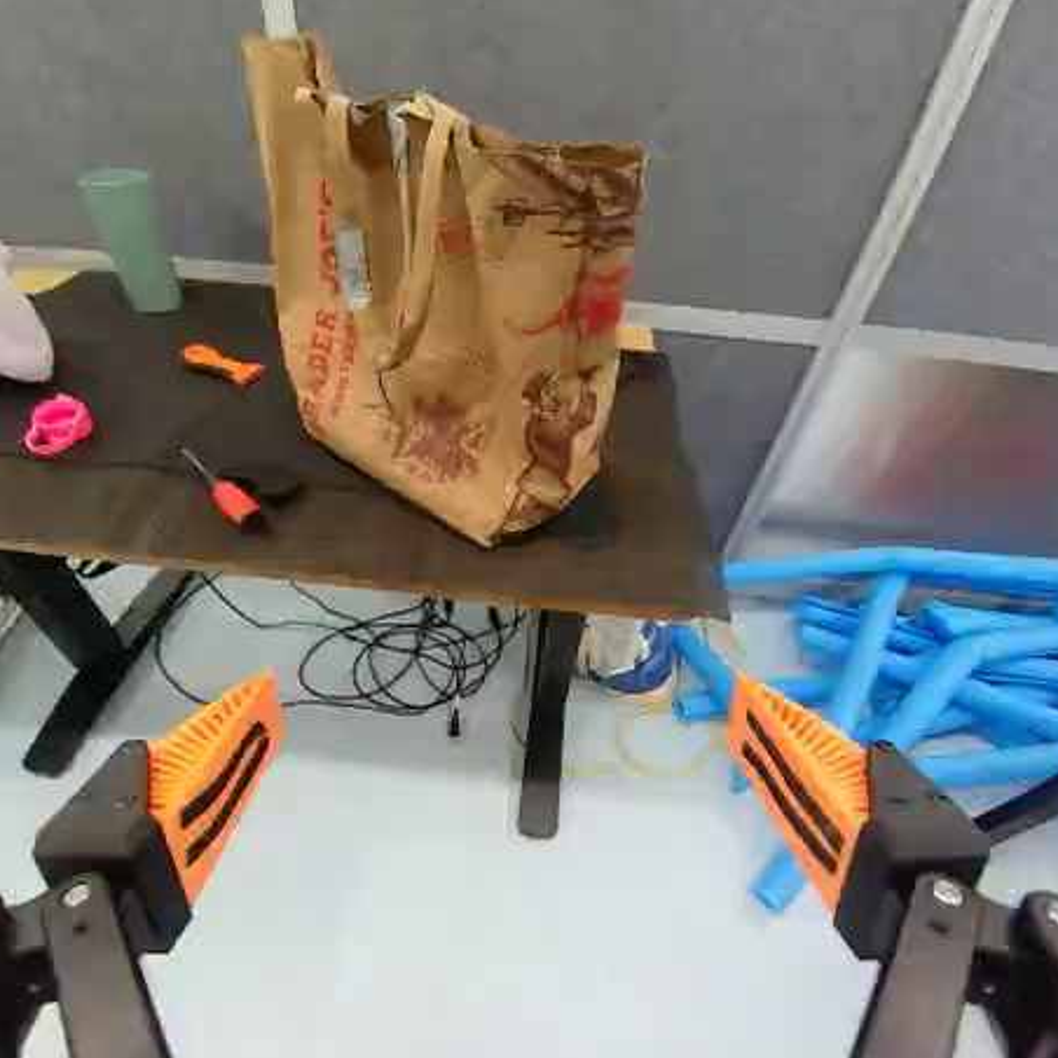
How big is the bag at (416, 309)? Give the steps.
Physical size ≈ 29.6 cm
Edges: (393, 484), (444, 106)
Apparent size = √((444 − 393)² + (484 − 106)²) = 381 px
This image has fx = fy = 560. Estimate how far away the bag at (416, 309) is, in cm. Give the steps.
Depth = focal length × physical size ÷ apparent size = 560 × 29.6 ÷ 381 = 43.5 cm
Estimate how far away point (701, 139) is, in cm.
78.9
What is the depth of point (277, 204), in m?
0.533
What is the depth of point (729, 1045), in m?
0.790
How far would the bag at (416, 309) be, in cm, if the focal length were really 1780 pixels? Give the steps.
Depth = focal length × physical size ÷ apparent size = 1780 × 29.6 ÷ 381 = 138.3 cm
